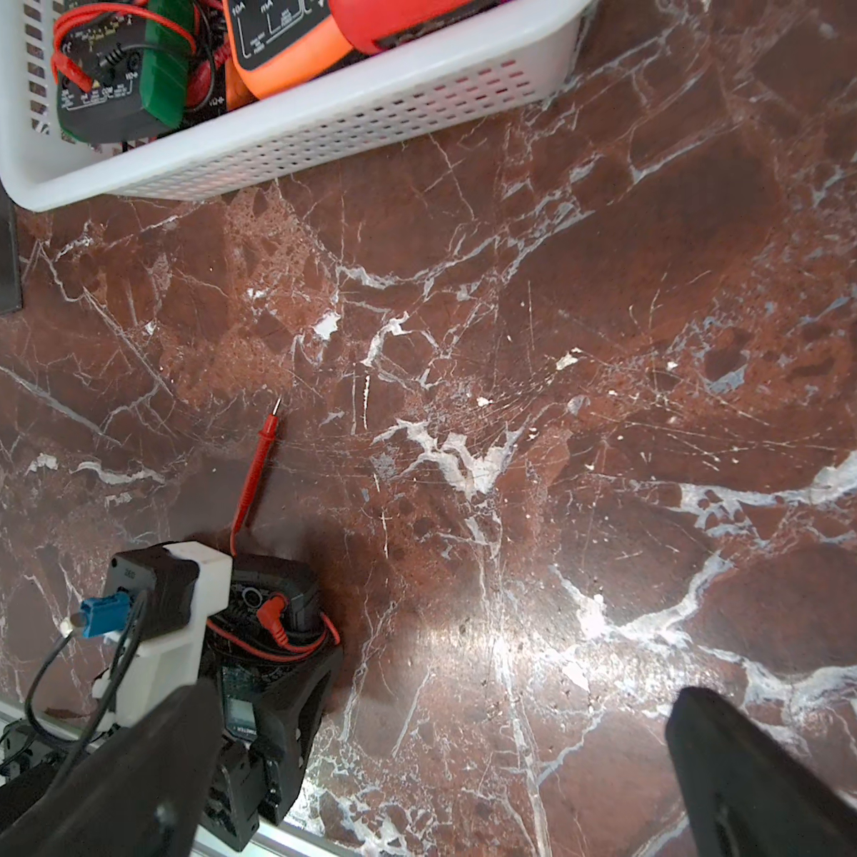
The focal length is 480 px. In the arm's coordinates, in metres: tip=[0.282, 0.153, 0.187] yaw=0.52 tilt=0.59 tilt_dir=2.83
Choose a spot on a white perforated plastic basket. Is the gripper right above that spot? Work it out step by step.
White perforated plastic basket: pixel (177, 168)
Spot straight below the gripper: (580, 520)
Error right in the picture ≈ -0.172 m
Error up in the picture ≈ 0.161 m
Picture right, in the arm's axes = (cos(yaw), sin(yaw)) = (cos(0.52), sin(0.52)) = (0.868, 0.497)
Picture up, in the arm's axes = (-sin(yaw), cos(yaw)) = (-0.497, 0.868)
Move = error right × picture right + error up × picture up = -0.172 × (0.868, 0.497) + 0.161 × (-0.497, 0.868) = (-0.229, 0.054) m
Goal = tip + move = (0.282, 0.153) + (-0.229, 0.054) = (0.053, 0.207) m
Length of the move = √((-0.229)² + 0.054²) = 0.235 m
Lined up (within 0.02 m)? 0.235 ≥ 0.02, so no
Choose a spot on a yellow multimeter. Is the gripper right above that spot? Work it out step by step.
Yellow multimeter: pixel (286, 37)
Spot straight below the gripper: (580, 520)
Error right in the picture ≈ -0.120 m
Error up in the picture ≈ 0.213 m
Picture right, in the arm's axes = (cos(yaw), sin(yaw)) = (cos(0.52), sin(0.52)) = (0.868, 0.497)
Picture up, in the arm's axes = (-sin(yaw), cos(yaw)) = (-0.497, 0.868)
Move = error right × picture right + error up × picture up = -0.120 × (0.868, 0.497) + 0.213 × (-0.497, 0.868) = (-0.210, 0.125) m
Goal = tip + move = (0.282, 0.153) + (-0.210, 0.125) = (0.072, 0.278) m
Length of the move = √((-0.210)² + 0.125²) = 0.244 m
Lined up (within 0.02 m)? 0.244 ≥ 0.02, so no
